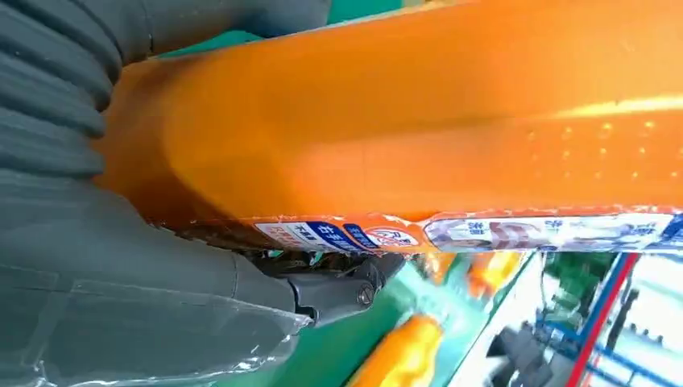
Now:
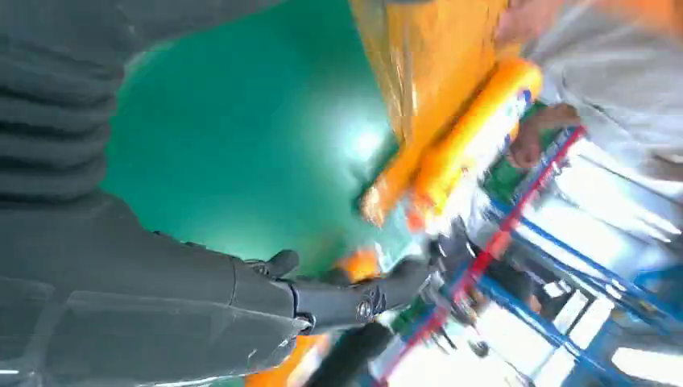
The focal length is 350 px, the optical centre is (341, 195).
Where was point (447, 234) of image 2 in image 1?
[512, 331]
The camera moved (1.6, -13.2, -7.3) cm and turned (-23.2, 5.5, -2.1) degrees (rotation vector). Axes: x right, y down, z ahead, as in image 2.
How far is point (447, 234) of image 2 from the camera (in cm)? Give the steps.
Same point in image 1: (512, 331)
Lens distortion: small
With the camera's turn undone = (512, 331) rotated by (23.2, -5.5, 2.1) degrees = (460, 186)
Parallax in y = 186 - 234 = -48 px
Pixels from centre = 186 - 195 = -9 px
Depth = (focal length * move down - pixels from centre * move ahead) / parallax = (350 * (-13.2) - (-9) * (-7.3)) / (-48) = (-4620 - 65.7) / (-48) = -4685.7 / (-48) = 97.6 cm
